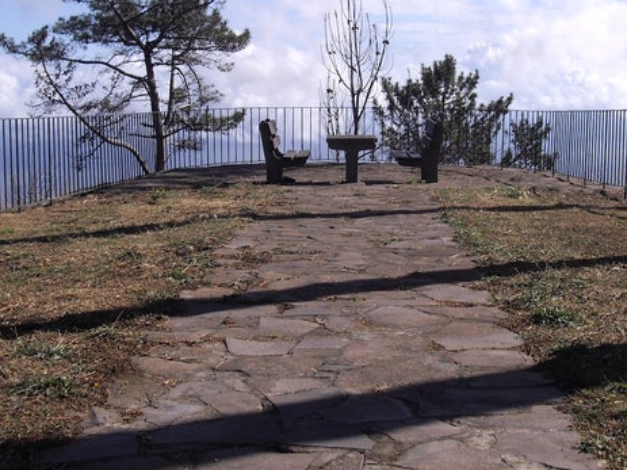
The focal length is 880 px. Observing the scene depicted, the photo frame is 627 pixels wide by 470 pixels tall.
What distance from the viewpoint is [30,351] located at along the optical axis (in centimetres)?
442

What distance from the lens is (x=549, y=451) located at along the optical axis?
10.4 ft

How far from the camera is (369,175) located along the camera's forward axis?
669 inches

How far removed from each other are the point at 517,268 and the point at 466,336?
6.66 feet

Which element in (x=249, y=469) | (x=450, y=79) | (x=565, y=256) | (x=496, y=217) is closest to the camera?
(x=249, y=469)

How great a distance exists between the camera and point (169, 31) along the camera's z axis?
76.2ft

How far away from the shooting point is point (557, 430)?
3.37 m

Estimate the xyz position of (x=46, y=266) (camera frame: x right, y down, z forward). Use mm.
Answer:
(-2108, 246, 6987)

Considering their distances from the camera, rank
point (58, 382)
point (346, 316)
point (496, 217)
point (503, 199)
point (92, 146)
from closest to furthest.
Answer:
point (58, 382), point (346, 316), point (496, 217), point (503, 199), point (92, 146)

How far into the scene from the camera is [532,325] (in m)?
4.98

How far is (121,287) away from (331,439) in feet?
10.1

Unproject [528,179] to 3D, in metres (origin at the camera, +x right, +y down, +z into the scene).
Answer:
(3.92, -1.01, 15.99)

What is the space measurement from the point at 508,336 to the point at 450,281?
159 cm

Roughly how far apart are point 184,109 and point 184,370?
1955cm

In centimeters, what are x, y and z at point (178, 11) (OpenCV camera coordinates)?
(-349, -577, 2275)

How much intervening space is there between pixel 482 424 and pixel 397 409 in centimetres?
37

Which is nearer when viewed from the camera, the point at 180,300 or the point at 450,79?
the point at 180,300

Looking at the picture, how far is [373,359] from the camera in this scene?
4.39 m

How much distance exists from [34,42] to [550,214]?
15445 mm

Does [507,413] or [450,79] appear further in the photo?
[450,79]

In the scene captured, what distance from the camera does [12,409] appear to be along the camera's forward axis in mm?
3625

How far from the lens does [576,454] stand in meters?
3.12

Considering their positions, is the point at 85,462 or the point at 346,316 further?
the point at 346,316
